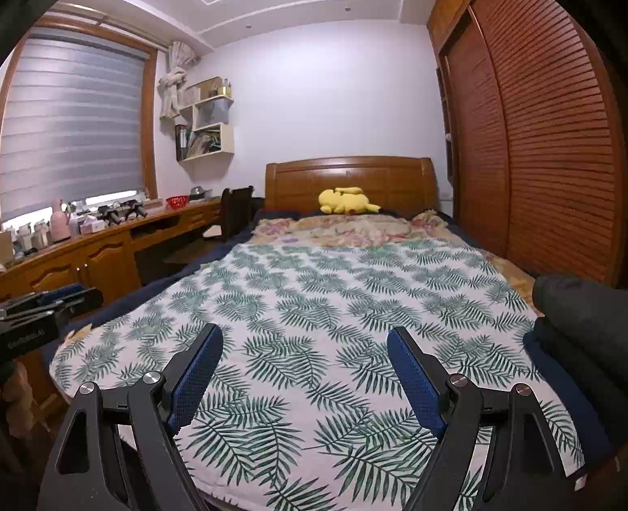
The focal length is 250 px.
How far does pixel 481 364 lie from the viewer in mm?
377

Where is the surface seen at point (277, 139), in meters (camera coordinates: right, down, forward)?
(-0.334, -1.077, 2.119)

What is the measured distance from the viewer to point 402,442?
254 millimetres

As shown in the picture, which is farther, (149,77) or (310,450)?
(149,77)

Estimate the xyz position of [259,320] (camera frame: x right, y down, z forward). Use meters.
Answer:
(-0.143, 0.169, 0.629)

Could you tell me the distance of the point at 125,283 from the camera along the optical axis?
3.715 ft

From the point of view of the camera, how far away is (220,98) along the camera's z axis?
1.894m

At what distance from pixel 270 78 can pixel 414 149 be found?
150.7 centimetres

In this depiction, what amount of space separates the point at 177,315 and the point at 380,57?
2505mm

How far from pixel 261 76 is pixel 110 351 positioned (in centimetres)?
250.0

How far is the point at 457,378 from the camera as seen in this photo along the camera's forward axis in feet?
0.242

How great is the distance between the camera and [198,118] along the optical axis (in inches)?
77.33

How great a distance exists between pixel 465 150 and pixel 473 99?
0.378m

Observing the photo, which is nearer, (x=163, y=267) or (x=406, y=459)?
(x=406, y=459)

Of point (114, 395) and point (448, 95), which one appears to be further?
point (448, 95)

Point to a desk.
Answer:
(108, 239)

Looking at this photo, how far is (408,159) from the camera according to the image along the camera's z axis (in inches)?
76.04

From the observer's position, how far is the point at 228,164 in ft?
7.410
